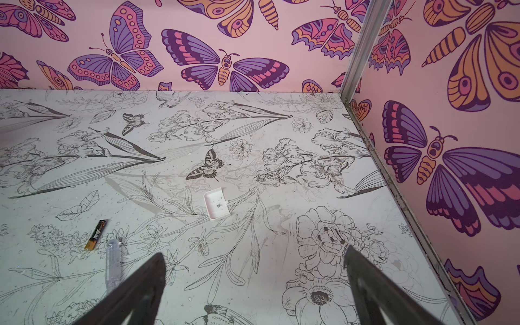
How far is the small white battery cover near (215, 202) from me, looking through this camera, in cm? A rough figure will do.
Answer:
Roughly 33 cm from the viewpoint.
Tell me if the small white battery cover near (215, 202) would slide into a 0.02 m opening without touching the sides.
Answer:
no
